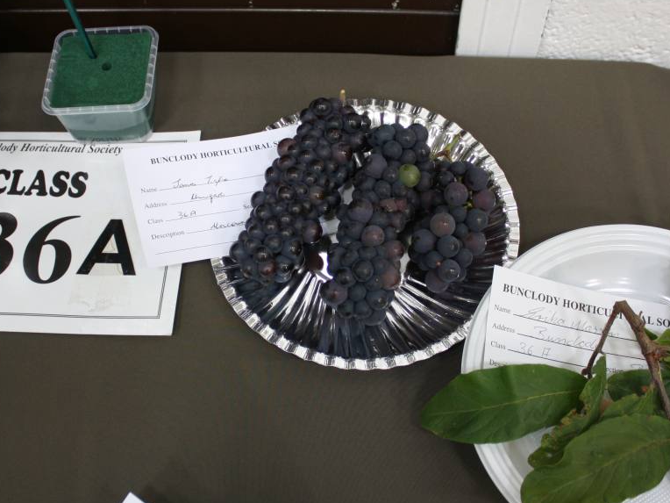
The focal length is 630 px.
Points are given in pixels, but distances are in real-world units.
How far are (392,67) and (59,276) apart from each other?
46cm

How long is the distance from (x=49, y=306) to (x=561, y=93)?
0.62 metres

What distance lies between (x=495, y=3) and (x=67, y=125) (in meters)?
0.50

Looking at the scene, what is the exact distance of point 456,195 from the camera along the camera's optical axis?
54 centimetres

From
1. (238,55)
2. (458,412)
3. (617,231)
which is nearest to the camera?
(458,412)

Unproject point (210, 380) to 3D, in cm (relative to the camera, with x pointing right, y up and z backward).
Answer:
(-12, -12, -60)

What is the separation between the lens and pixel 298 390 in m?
0.60

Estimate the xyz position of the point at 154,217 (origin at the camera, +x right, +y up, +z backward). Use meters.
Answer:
(-0.19, 0.04, -0.64)

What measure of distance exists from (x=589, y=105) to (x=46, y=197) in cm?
63

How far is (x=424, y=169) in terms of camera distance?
0.56 m

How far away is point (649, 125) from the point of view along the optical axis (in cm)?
73

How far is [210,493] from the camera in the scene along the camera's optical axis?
0.56 metres

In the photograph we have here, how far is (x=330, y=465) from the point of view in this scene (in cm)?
57

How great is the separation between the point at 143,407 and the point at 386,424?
229mm

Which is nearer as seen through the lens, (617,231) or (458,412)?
(458,412)

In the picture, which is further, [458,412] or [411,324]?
[411,324]

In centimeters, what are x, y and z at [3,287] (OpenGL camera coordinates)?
(-34, -4, -63)

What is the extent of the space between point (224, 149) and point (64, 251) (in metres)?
0.20

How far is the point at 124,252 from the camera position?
2.12 feet

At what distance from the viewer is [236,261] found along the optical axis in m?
0.59

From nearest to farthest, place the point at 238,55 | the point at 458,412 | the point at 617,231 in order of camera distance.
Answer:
the point at 458,412 < the point at 617,231 < the point at 238,55

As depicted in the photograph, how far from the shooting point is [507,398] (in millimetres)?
483
